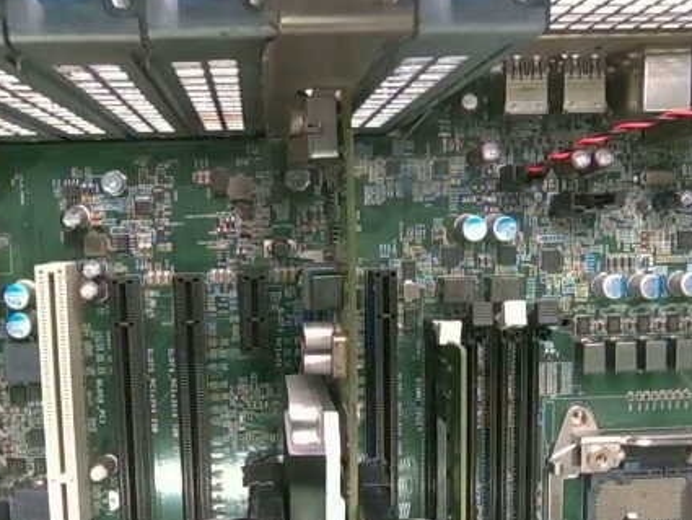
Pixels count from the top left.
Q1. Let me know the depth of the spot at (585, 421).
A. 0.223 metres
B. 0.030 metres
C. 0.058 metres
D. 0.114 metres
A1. A

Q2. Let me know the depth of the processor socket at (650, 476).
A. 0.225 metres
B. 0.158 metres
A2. A

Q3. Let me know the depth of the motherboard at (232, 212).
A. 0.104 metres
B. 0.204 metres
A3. B

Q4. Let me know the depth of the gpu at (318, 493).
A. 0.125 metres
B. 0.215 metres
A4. A

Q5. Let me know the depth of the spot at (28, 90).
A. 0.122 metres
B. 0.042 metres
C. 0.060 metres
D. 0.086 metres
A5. A

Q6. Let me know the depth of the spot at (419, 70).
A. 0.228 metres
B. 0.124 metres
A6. B

